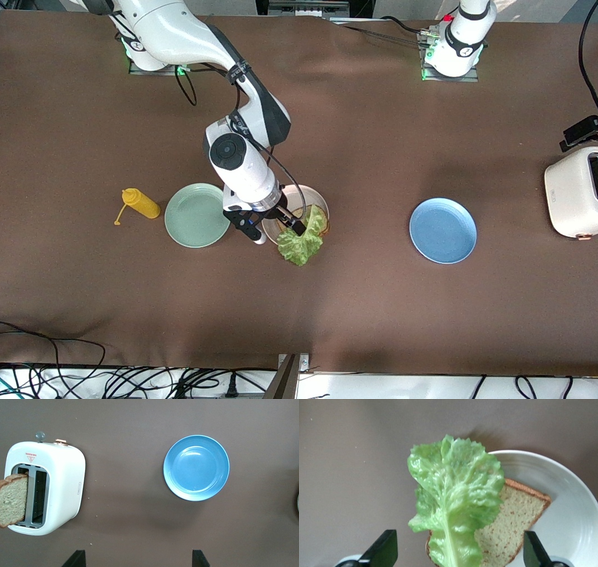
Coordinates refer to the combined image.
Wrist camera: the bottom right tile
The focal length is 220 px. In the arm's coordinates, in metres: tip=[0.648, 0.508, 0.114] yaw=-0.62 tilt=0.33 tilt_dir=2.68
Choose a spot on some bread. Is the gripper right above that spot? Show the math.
Bread: at (504, 530)
Where the gripper would land: (485, 505)
Offset right in the image ≈ 0.016 m
Offset up in the image ≈ -0.039 m
Image right, in the arm's axes = (cos(yaw), sin(yaw)) = (cos(-0.62), sin(-0.62)) = (0.814, -0.581)
Image up, in the arm's axes = (-sin(yaw), cos(yaw)) = (0.581, 0.814)
Move = offset right × image right + offset up × image up = 0.016 × (0.814, -0.581) + (-0.039) × (0.581, 0.814) = (-0.010, -0.041) m
Target = tip + move = (0.648, 0.508) + (-0.010, -0.041) = (0.638, 0.467) m
Distance to move = √((-0.010)² + (-0.041)²) = 0.042 m
Lined up (within 0.02 m)? 0.042 ≥ 0.02, so no
